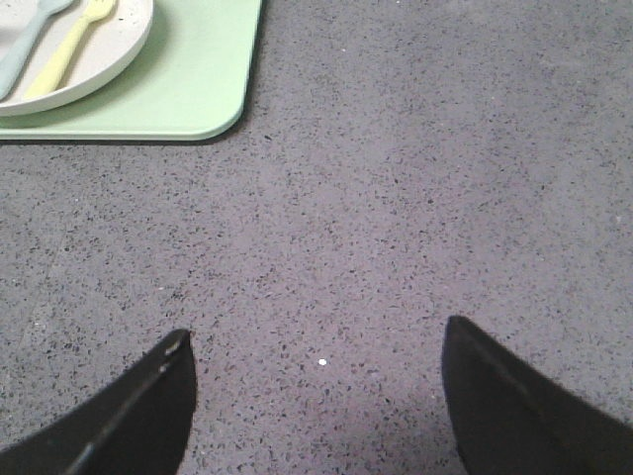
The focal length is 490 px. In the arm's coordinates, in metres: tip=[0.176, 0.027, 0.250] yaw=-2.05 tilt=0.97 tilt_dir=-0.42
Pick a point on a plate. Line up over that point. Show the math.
Plate: pixel (113, 42)
Spot straight below the gripper: (352, 465)
Offset right in the image: about -0.187 m
Offset up in the image: about 0.333 m
Image right, in the arm's axes = (cos(yaw), sin(yaw)) = (cos(-2.05), sin(-2.05)) = (-0.461, -0.887)
Image up, in the arm's axes = (-sin(yaw), cos(yaw)) = (0.887, -0.461)
Move = offset right * image right + offset up * image up = -0.187 * (-0.461, -0.887) + 0.333 * (0.887, -0.461) = (0.382, 0.012) m
New position = tip + move = (0.176, 0.027) + (0.382, 0.012) = (0.558, 0.039) m
Distance to move = sqrt(0.382^2 + 0.012^2) = 0.382 m
Already lined up (within 0.02 m)? 0.382 >= 0.02, so no
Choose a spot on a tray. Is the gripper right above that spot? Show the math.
Tray: pixel (181, 91)
Spot straight below the gripper: (352, 465)
Offset right in the image: about -0.118 m
Offset up in the image: about 0.267 m
Image right, in the arm's axes = (cos(yaw), sin(yaw)) = (cos(-2.05), sin(-2.05)) = (-0.461, -0.887)
Image up, in the arm's axes = (-sin(yaw), cos(yaw)) = (0.887, -0.461)
Move = offset right * image right + offset up * image up = -0.118 * (-0.461, -0.887) + 0.267 * (0.887, -0.461) = (0.291, -0.018) m
New position = tip + move = (0.176, 0.027) + (0.291, -0.018) = (0.467, 0.009) m
Distance to move = sqrt(0.291^2 + (-0.018)^2) = 0.292 m
Lined up (within 0.02 m)? 0.292 >= 0.02, so no
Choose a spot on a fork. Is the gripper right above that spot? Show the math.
Fork: pixel (46, 81)
Spot straight below the gripper: (352, 465)
Offset right in the image: about -0.225 m
Offset up in the image: about 0.280 m
Image right, in the arm's axes = (cos(yaw), sin(yaw)) = (cos(-2.05), sin(-2.05)) = (-0.461, -0.887)
Image up, in the arm's axes = (-sin(yaw), cos(yaw)) = (0.887, -0.461)
Move = offset right * image right + offset up * image up = -0.225 * (-0.461, -0.887) + 0.280 * (0.887, -0.461) = (0.352, 0.070) m
New position = tip + move = (0.176, 0.027) + (0.352, 0.070) = (0.528, 0.097) m
Distance to move = sqrt(0.352^2 + 0.070^2) = 0.359 m
Lined up (within 0.02 m)? 0.359 >= 0.02, so no
